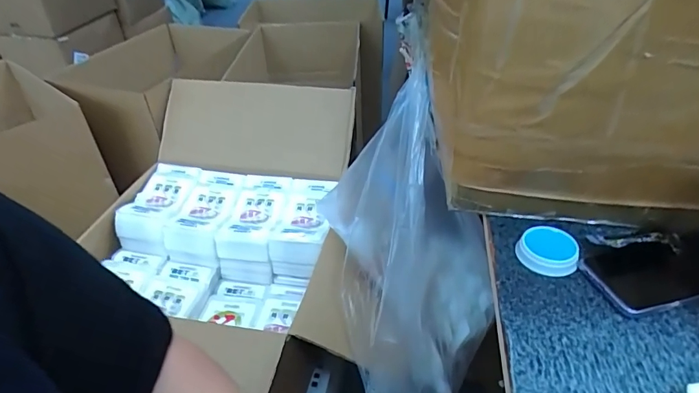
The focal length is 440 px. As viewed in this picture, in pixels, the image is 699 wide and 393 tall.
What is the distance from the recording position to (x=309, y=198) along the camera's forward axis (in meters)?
1.057

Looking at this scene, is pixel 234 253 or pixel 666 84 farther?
pixel 234 253

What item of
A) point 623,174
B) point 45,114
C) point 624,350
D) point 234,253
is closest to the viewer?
point 624,350

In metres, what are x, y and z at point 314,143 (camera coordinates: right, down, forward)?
(-0.093, -0.141, 1.163)

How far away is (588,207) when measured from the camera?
49.6 centimetres

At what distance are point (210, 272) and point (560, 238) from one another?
791 millimetres

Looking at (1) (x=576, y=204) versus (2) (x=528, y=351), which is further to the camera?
(1) (x=576, y=204)

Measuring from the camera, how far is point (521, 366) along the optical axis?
37.9cm

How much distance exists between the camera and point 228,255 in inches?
39.85

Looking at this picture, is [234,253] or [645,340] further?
[234,253]

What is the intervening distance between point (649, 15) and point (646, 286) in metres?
0.270

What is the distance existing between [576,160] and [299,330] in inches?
19.98

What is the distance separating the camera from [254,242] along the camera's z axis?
976mm

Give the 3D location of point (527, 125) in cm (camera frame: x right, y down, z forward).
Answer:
(18.5, -7.4, 45.7)

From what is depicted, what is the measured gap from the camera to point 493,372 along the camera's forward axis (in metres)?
0.983

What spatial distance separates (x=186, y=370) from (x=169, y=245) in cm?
70.2

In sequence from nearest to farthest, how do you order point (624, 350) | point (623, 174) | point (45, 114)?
point (624, 350), point (623, 174), point (45, 114)

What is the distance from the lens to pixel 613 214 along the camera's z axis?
0.498 meters

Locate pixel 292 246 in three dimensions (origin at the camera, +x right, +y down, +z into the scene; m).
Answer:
(-0.122, 0.108, 0.950)

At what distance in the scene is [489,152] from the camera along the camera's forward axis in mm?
488

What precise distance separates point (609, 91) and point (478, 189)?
0.166 m

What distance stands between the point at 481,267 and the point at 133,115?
41.38 inches

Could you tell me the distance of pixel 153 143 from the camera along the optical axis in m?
1.243
